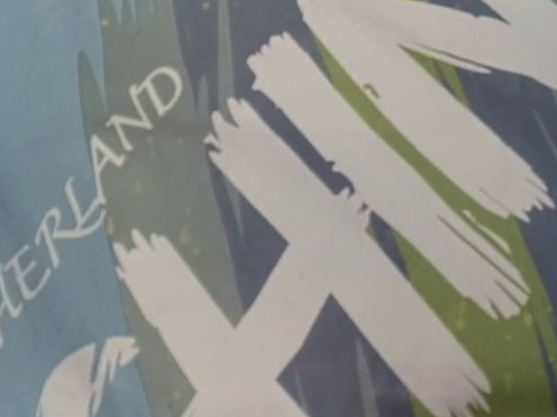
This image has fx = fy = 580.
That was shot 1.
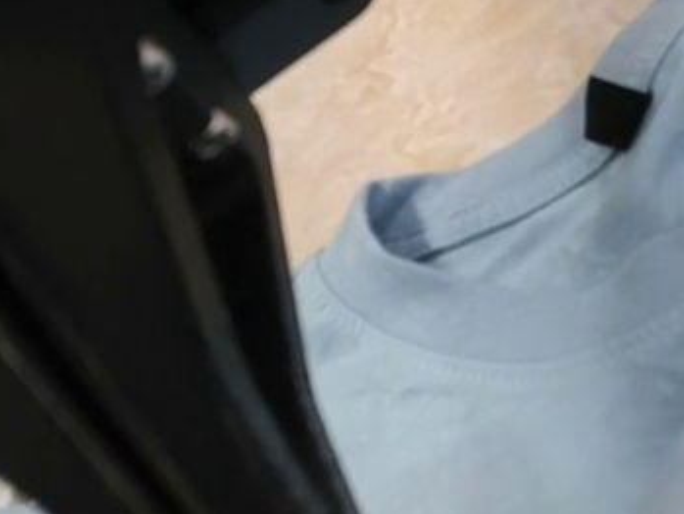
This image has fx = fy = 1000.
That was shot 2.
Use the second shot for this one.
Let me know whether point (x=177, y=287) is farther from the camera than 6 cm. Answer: Yes
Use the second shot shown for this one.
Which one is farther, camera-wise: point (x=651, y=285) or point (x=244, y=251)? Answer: Point (x=651, y=285)
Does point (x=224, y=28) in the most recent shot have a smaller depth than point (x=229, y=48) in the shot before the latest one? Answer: Yes
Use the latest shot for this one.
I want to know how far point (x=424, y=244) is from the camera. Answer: About 25.6 cm
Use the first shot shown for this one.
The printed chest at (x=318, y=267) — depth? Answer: About 16.2 cm
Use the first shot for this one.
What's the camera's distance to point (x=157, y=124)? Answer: About 18.2 cm
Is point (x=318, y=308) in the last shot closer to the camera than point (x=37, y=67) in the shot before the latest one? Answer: No
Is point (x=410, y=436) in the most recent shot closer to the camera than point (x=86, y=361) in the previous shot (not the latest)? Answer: No
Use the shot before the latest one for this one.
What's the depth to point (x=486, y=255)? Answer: About 15.8 cm
